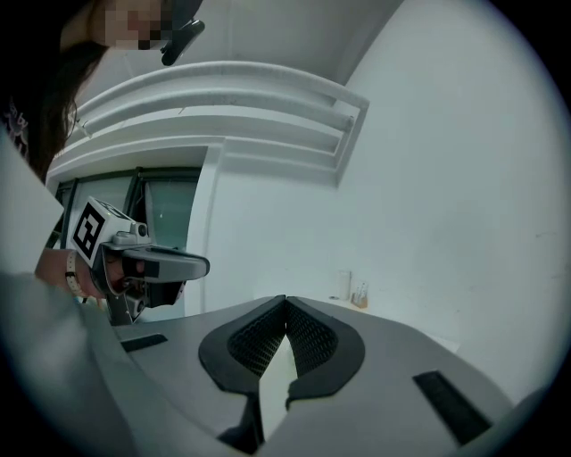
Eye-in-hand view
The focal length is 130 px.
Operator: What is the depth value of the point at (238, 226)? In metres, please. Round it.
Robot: 0.83
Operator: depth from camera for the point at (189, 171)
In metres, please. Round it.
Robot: 1.01
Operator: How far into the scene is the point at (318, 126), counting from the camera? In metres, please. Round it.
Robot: 0.93
